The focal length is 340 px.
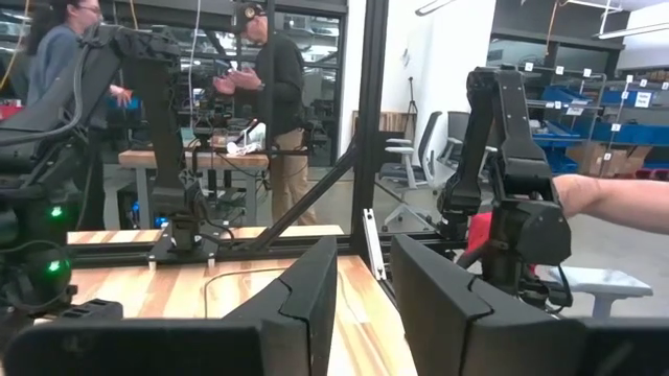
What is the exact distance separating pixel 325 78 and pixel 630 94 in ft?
11.16

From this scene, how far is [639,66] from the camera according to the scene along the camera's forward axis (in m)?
3.85

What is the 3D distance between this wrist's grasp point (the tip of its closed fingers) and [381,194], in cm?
349.6

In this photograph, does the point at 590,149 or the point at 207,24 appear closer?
the point at 207,24

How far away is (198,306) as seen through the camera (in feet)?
1.80

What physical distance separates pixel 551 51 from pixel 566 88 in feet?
1.64

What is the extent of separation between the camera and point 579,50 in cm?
400.8

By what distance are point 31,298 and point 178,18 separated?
360.1 cm

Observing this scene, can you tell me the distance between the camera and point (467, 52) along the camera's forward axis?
3.49 m

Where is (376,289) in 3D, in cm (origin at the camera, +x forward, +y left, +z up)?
(63.8, -7.5, -18.6)

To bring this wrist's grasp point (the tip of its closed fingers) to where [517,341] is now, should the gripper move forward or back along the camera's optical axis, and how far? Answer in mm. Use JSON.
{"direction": "back", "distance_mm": 64}

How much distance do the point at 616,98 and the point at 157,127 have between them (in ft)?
15.68

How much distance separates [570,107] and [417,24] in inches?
77.24

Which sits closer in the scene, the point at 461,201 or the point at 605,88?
the point at 461,201

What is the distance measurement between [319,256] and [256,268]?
633mm

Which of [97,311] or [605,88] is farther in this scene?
[605,88]

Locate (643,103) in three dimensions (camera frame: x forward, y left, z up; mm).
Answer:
(3735, -3422, 975)

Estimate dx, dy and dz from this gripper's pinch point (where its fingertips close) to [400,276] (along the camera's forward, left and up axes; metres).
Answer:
(-0.016, -0.008, -0.004)

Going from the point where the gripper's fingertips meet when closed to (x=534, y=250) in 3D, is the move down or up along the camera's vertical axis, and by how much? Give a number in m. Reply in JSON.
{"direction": "down", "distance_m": 0.053}

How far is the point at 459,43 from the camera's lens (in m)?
3.47

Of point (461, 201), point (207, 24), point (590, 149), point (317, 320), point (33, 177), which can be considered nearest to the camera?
point (317, 320)

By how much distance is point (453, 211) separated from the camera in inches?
32.39

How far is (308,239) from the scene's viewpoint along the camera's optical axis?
813mm

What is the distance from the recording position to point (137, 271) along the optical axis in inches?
25.43

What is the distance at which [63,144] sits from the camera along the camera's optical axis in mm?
363

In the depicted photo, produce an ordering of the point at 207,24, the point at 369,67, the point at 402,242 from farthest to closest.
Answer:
the point at 207,24, the point at 369,67, the point at 402,242

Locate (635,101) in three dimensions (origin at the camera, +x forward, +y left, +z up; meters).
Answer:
(3.732, -3.327, 0.998)
